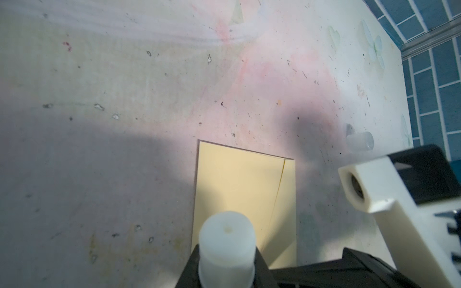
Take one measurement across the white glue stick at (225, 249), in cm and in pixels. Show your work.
Real size ≈ 2.1 cm
Edges: (199, 249), (255, 249)
Apparent size = 255 - 199 = 56 px
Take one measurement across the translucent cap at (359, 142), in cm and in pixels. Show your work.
Real size ≈ 2.5 cm
Edges: (358, 133), (361, 151)
Apparent size = sqrt((361 - 358)^2 + (151 - 133)^2) = 18 px
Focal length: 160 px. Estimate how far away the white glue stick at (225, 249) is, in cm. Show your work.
Distance = focal length * real size / apparent size = 160 * 2.1 / 56 = 6.0 cm
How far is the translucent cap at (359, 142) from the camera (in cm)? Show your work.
Distance = focal length * real size / apparent size = 160 * 2.5 / 18 = 22.2 cm
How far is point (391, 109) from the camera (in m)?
0.374
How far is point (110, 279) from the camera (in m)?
0.088
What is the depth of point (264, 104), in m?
0.164
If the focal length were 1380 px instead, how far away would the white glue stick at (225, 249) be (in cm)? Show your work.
Distance = focal length * real size / apparent size = 1380 * 2.1 / 56 = 51.8 cm
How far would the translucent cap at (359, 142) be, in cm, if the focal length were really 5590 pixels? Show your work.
Distance = focal length * real size / apparent size = 5590 * 2.5 / 18 = 776.4 cm
